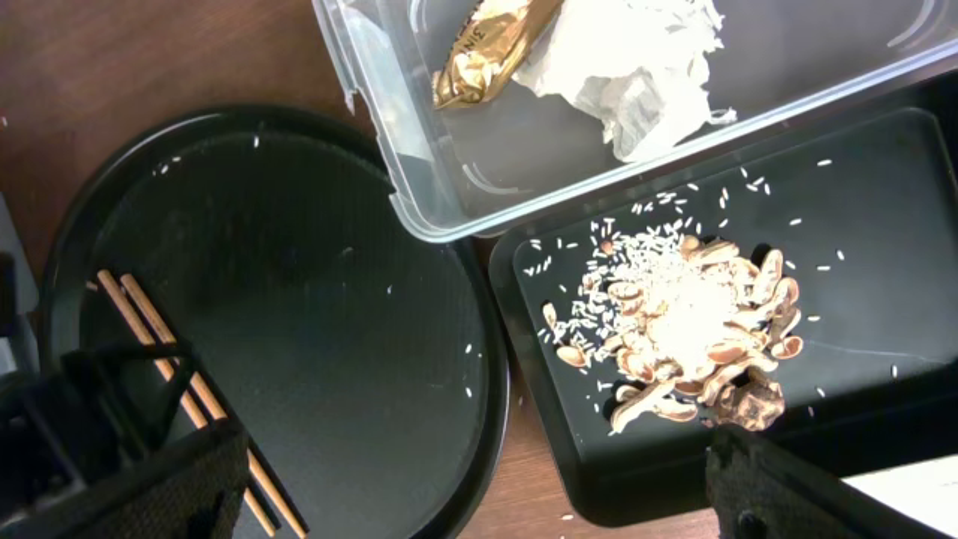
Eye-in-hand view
[INFO] distance camera to the gold wrapper: 28 cm
[INFO] gripper line to the gold wrapper, vertical (wrist cam): Up 8 cm
[INFO] left or right the gold wrapper: Right
